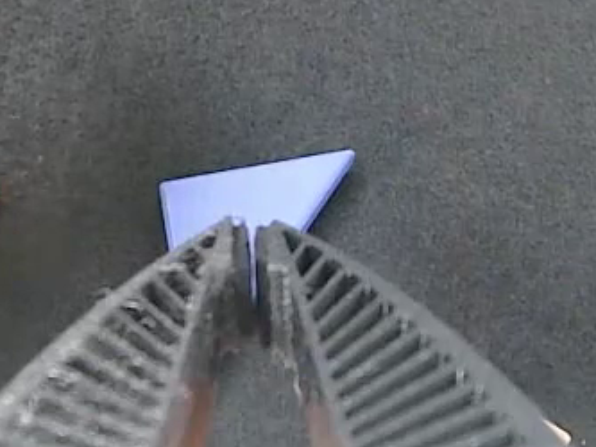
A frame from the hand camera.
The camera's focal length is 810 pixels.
[request] Calculate the distance from the spot at pixel x=201, y=59 to the spot at pixel x=256, y=97. Measure in cm. Use a full sentence.
[reply] Measured in 3D, the distance from the spot at pixel x=201, y=59 to the spot at pixel x=256, y=97 is 1.8 cm.
[request] What is the distance between the camera and the spot at pixel x=439, y=95 (cm)? Use a full sentence.
[reply] The spot at pixel x=439, y=95 sits 21.2 cm from the camera.
[request] Give an estimate of the distance between the spot at pixel x=54, y=42 and the spot at pixel x=489, y=18. Measure in cm. Use a full sentence.
[reply] Between the spot at pixel x=54, y=42 and the spot at pixel x=489, y=18, the distance is 11.8 cm.
[request] Camera distance of the spot at pixel x=201, y=59 (cm)? Use a full sentence.
[reply] The distance from the camera to the spot at pixel x=201, y=59 is 21.2 cm.
[request] Depth to the spot at pixel x=54, y=42, please. Measure in cm. Use a full sentence.
[reply] The camera sees the spot at pixel x=54, y=42 at a depth of 21.1 cm.
[request] How far away does the spot at pixel x=256, y=97 sit from the point where this was shot (cm)? Use a full sentence.
[reply] Looking through the camera, the spot at pixel x=256, y=97 is about 20.9 cm away.
[request] The spot at pixel x=439, y=95 from the spot at pixel x=473, y=140, distance (cm)? Use a full sentence.
[reply] The spot at pixel x=439, y=95 and the spot at pixel x=473, y=140 sit about 1.5 cm from each other.
